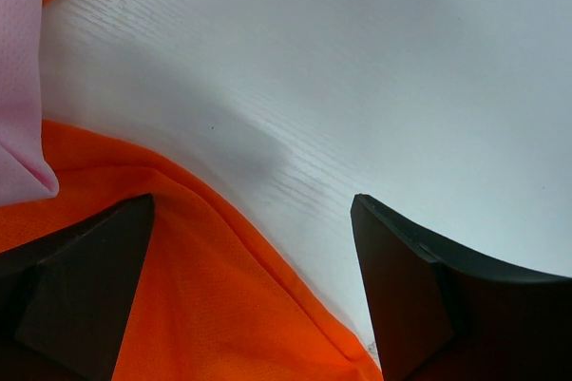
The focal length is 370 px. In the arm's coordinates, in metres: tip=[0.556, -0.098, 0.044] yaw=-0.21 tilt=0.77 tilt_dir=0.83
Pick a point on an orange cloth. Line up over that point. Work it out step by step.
Orange cloth: at (222, 312)
Going straight down, the gripper lands at: (234, 189)
Gap right in the picture ≈ -0.009 m
Gap up in the picture ≈ -0.057 m
Picture right, in the arm's axes = (cos(yaw), sin(yaw)) = (cos(-0.21), sin(-0.21)) = (0.978, -0.208)
Picture up, in the arm's axes = (-sin(yaw), cos(yaw)) = (0.208, 0.978)
Move = gap right × picture right + gap up × picture up = -0.009 × (0.978, -0.208) + (-0.057) × (0.208, 0.978) = (-0.021, -0.054) m
New position = tip + move = (0.556, -0.098) + (-0.021, -0.054) = (0.535, -0.152) m
Length of the move = √((-0.021)² + (-0.054)²) = 0.058 m
Lined up to begin with (within 0.02 m)? 0.058 ≥ 0.02, so no
